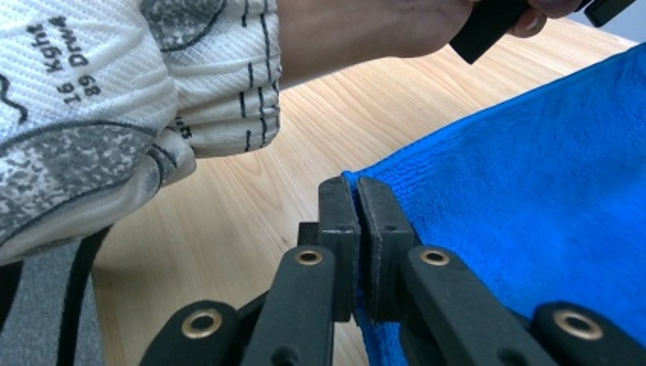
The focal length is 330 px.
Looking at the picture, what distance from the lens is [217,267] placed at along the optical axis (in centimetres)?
21.3

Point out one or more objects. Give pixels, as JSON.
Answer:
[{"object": "towel", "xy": [534, 189]}]

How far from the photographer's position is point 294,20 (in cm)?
12.8

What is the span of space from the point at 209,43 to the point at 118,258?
7.12 inches

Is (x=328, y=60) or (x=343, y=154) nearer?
(x=328, y=60)

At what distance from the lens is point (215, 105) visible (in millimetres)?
116

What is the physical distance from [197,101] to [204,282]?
0.135 metres

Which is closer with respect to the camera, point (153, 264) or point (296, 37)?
point (296, 37)

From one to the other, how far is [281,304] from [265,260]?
0.165m

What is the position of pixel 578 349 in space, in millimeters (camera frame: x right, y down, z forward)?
(38, 25, 49)

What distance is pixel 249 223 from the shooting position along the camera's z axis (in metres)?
0.236

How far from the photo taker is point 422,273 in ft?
0.211

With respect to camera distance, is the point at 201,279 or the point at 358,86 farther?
the point at 358,86

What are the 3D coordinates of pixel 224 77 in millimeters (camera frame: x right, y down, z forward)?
(-32, -35, 109)

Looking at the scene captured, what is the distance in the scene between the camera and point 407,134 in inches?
11.61

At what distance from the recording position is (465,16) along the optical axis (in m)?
0.166

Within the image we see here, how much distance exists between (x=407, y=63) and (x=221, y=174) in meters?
0.248

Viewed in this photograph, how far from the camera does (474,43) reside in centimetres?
19.4
